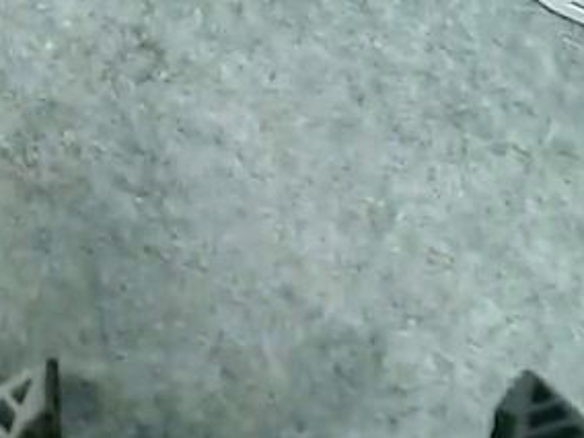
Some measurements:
> I wonder if the surface at (323, 184) is further away from the camera than the surface at (99, 204).
A) Yes
B) No
A) Yes
> How far is the surface at (17, 418) from me, looking through this camera?
A) 8.5 inches
B) 4.1 inches
B) 4.1 inches
> Verify: the surface at (95, 99) has smaller depth from the camera than the surface at (402, 97).
A) Yes
B) No
A) Yes
> In this picture, how far from the camera is the surface at (177, 52)?
A) 8.3 inches
B) 31.9 inches
C) 16.3 inches
D) 62.5 inches
A) 8.3 inches
